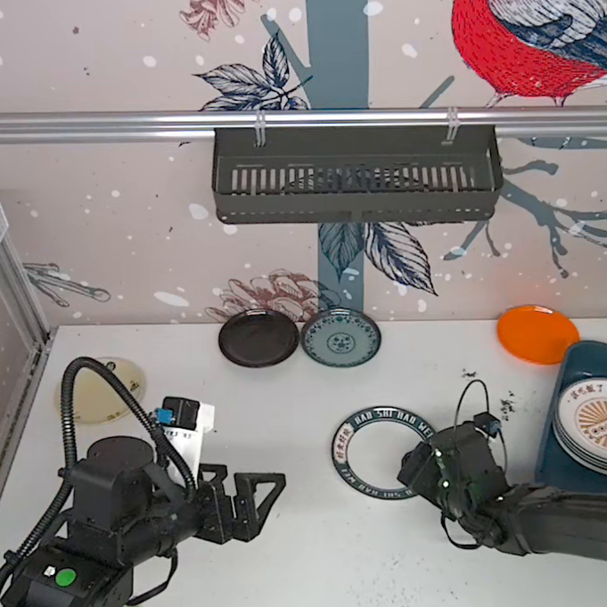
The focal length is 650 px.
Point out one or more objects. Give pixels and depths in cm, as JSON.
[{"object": "black round plate", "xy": [256, 339], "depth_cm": 130.2}, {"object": "small green patterned plate", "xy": [335, 335], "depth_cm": 121.1}, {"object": "orange plastic plate", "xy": [542, 335], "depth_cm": 120.5}]
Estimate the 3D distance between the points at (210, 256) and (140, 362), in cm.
23.2
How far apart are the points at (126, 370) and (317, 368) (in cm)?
34.5
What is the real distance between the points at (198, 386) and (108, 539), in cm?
60.4
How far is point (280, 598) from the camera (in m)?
0.898
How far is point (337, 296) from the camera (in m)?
1.229
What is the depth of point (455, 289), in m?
1.220
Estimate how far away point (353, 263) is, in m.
1.171
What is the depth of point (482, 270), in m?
1.191
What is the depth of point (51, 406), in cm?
110.5
